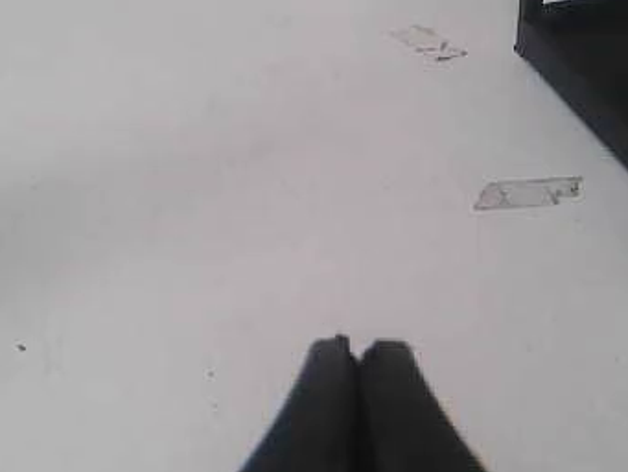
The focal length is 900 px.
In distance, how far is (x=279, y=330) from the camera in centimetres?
39.2

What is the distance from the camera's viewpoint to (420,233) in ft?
1.441

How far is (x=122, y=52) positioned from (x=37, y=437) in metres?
0.343

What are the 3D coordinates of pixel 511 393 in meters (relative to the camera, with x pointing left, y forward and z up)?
(-0.076, 0.351, -0.060)

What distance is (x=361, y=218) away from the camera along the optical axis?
453 millimetres

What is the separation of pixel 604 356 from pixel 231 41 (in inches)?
14.52

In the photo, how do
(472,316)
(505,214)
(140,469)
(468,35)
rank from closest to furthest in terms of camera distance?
(140,469) → (472,316) → (505,214) → (468,35)

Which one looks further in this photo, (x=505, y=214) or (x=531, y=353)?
(x=505, y=214)

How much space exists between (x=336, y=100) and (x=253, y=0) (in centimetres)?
17.5

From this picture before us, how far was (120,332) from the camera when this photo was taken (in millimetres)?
399

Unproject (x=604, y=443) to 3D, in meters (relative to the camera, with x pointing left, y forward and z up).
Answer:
(-0.104, 0.329, -0.074)

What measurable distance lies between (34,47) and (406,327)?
0.391 metres

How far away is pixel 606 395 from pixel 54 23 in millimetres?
498

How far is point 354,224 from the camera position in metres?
0.451

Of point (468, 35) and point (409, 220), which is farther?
point (468, 35)

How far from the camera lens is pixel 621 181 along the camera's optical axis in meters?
0.464

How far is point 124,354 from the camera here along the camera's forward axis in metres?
0.387

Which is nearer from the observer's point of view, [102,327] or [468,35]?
[102,327]

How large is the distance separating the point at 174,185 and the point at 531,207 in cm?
18.9

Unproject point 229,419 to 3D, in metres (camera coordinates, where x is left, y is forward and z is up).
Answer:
(0.032, 0.353, -0.069)

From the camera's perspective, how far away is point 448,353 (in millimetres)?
372

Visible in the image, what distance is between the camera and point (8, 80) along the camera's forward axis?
606 millimetres

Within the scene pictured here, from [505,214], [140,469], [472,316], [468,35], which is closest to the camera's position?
[140,469]
